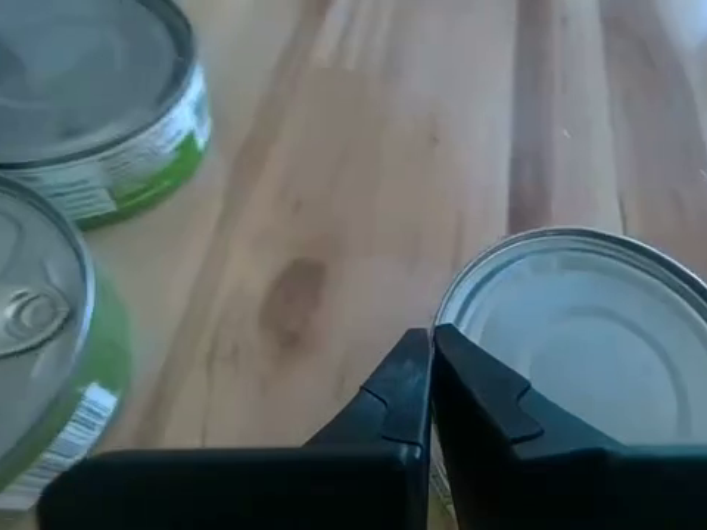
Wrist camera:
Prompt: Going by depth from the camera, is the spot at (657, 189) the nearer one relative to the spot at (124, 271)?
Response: no

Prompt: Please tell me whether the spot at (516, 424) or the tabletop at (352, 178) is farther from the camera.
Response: the tabletop at (352, 178)

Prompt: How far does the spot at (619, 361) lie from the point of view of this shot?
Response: 12.2 centimetres

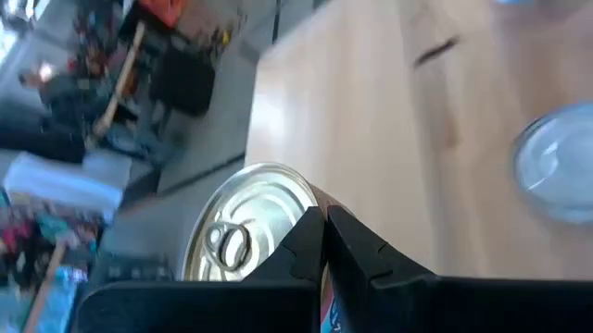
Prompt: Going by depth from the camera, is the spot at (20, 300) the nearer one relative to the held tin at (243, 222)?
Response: no

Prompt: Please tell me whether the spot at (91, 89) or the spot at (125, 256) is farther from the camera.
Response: the spot at (91, 89)

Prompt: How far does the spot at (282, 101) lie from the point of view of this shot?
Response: 32.4 centimetres

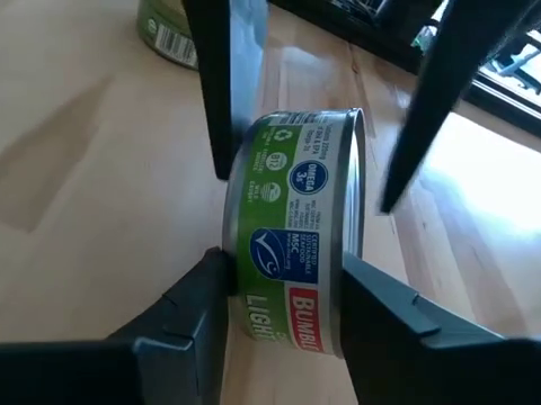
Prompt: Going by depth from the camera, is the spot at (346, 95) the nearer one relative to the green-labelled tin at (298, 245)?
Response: no

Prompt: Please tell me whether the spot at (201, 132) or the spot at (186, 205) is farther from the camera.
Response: the spot at (201, 132)

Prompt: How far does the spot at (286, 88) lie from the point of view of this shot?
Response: 29.3 centimetres

